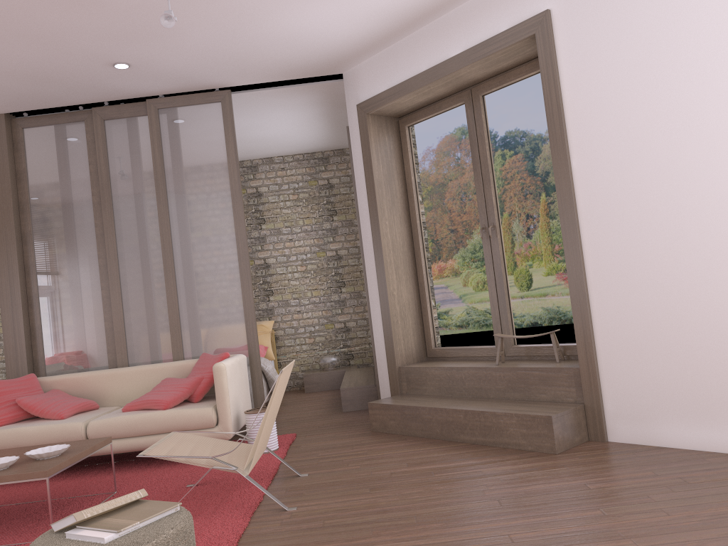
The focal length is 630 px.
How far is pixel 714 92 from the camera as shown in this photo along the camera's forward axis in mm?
3480

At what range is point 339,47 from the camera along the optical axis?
532 centimetres

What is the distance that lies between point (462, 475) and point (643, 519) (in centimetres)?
117

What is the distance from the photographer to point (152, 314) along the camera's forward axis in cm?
591

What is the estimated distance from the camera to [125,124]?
5993mm

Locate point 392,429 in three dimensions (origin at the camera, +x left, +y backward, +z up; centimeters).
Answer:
(-23, -510, -126)

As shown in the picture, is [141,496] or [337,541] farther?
[337,541]

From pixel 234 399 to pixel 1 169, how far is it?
10.6 feet

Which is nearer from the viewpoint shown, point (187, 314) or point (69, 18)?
point (69, 18)

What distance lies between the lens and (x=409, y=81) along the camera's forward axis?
523cm

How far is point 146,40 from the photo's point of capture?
4.78m

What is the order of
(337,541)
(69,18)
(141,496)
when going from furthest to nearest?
(69,18) → (337,541) → (141,496)

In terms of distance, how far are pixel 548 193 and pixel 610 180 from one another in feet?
2.58

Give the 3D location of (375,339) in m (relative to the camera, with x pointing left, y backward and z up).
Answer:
(-0.10, -5.80, -0.61)

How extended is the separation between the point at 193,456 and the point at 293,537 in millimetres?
797

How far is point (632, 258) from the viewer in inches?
153

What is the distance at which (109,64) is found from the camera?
512 centimetres

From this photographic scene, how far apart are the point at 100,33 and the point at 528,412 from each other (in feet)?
13.2

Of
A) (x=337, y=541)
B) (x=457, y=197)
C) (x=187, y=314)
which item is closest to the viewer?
(x=337, y=541)

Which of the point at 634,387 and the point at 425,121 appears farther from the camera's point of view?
the point at 425,121

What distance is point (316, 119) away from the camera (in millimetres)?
7262

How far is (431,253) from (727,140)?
2699 millimetres

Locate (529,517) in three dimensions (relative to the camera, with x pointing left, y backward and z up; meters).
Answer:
(-0.77, -2.93, -1.13)
